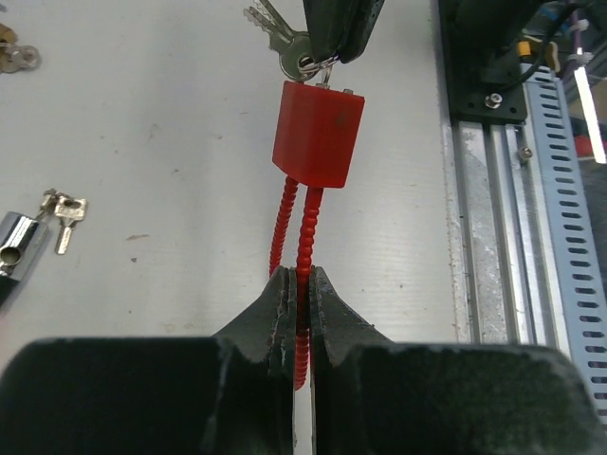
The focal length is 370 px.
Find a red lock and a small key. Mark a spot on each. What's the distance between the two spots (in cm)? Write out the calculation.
Red lock: at (319, 118), depth ~ 10.8 cm
Small key: at (70, 210), depth ~ 25.8 cm
Offset in the image plane ~ 16.9 cm
Depth offset = 25.8 - 10.8 = 15.0 cm
Total distance = sqrt(offset in the image plane**2 + depth offset**2) = sqrt(16.9**2 + 15.0**2) = 22.6 cm
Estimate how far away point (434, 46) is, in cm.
34.9
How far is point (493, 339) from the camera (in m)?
0.273
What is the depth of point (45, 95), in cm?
28.7
